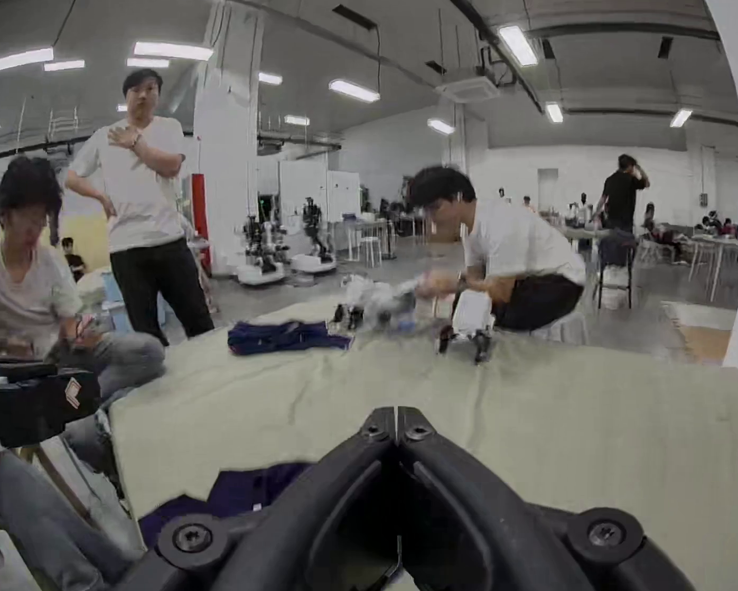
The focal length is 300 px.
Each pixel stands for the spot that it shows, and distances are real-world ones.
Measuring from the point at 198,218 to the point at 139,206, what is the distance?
3.562m

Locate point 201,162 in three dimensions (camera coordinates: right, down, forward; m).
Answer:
(-2.634, -1.984, 3.887)

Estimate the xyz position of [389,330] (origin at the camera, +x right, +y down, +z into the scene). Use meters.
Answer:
(0.073, 0.128, 1.099)

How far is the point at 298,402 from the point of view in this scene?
0.696 meters

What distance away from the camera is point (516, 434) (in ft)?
1.682

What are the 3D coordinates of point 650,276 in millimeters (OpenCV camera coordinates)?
(4459, -236, 3342)

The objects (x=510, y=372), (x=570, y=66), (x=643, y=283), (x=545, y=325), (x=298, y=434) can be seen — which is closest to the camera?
(x=298, y=434)

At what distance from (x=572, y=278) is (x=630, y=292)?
2054 mm

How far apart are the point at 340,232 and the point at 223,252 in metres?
2.217

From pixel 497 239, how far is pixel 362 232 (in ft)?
15.741

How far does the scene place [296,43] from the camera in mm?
5086

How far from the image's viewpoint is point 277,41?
4.876m

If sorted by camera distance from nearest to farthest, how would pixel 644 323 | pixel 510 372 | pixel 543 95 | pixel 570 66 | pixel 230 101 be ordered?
1. pixel 510 372
2. pixel 644 323
3. pixel 230 101
4. pixel 570 66
5. pixel 543 95

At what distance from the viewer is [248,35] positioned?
140.19 inches

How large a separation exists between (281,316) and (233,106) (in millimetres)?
4356

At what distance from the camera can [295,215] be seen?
4.332 meters

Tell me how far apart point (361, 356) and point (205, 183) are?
14.430 ft

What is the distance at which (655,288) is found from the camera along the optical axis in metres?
2.785

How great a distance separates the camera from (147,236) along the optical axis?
110.4 centimetres

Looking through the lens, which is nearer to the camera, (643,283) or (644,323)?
(644,323)

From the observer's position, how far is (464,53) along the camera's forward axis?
5.745m

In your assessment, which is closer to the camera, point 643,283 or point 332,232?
point 643,283

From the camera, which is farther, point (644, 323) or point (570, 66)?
point (570, 66)
